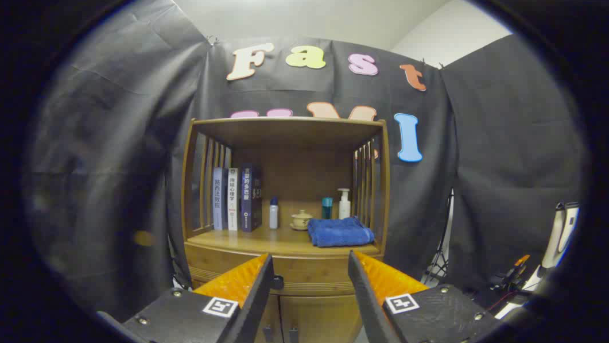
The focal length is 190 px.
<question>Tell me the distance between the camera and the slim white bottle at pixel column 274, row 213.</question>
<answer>I'd estimate 67.6cm.</answer>
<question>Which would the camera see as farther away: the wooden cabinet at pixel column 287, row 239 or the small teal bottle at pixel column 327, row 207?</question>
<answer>The small teal bottle is further away.</answer>
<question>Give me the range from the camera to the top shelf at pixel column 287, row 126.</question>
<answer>It's about 52.9cm away.</answer>
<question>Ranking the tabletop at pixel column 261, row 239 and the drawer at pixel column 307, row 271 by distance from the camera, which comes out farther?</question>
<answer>My answer is the tabletop.</answer>
